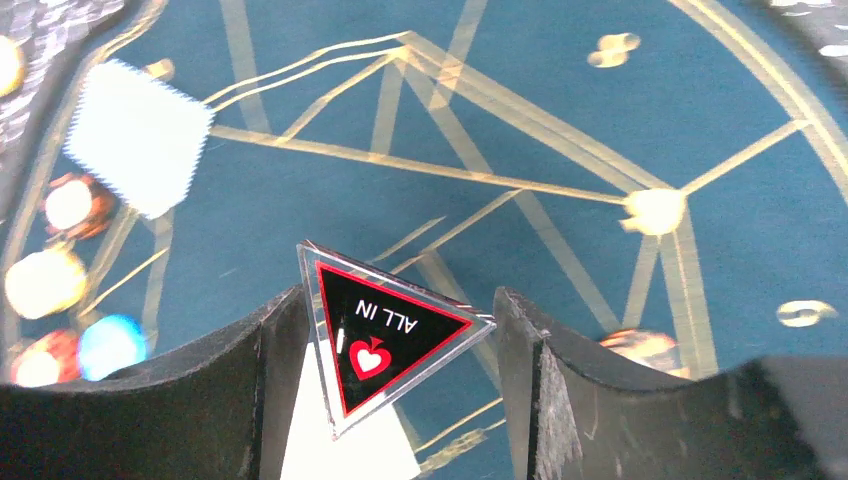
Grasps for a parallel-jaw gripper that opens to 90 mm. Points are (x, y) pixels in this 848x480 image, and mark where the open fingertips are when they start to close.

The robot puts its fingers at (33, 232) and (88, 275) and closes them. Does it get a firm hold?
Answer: No

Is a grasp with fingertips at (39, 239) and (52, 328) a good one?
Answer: Yes

